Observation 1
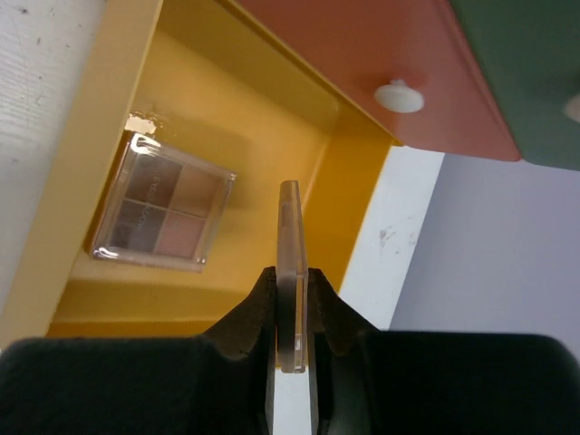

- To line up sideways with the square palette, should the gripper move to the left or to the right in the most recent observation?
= left
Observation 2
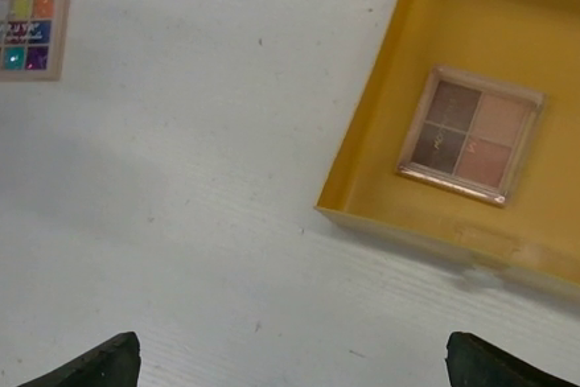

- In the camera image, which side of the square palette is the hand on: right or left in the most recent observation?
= right
